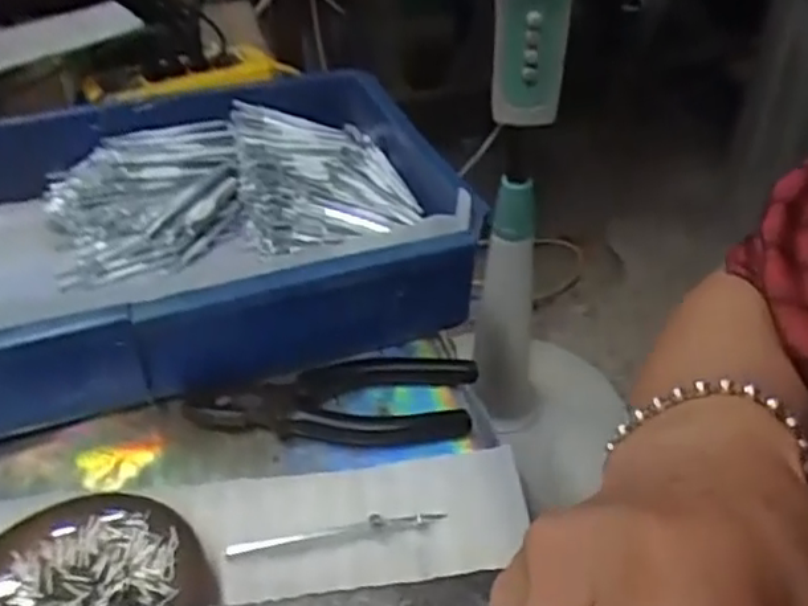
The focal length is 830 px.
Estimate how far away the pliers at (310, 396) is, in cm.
47.9
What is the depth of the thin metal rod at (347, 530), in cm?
41.3
